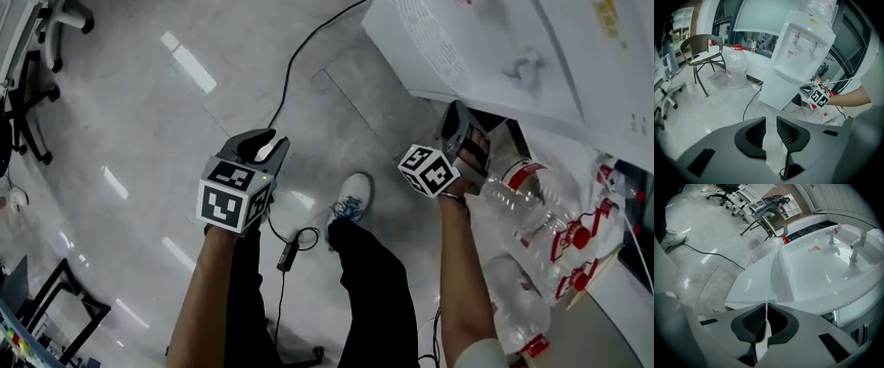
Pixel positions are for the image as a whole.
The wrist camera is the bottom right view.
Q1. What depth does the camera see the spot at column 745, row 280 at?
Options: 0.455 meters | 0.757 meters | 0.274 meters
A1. 0.274 meters

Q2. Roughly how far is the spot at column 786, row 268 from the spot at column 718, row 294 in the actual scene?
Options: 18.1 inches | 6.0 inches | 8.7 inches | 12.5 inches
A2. 18.1 inches

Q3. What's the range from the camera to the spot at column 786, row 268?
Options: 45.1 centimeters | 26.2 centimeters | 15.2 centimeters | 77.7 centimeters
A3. 15.2 centimeters

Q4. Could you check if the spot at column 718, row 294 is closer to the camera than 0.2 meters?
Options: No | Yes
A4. No

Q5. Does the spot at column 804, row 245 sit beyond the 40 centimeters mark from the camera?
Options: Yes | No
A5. No

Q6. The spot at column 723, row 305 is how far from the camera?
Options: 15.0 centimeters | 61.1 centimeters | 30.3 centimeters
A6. 30.3 centimeters

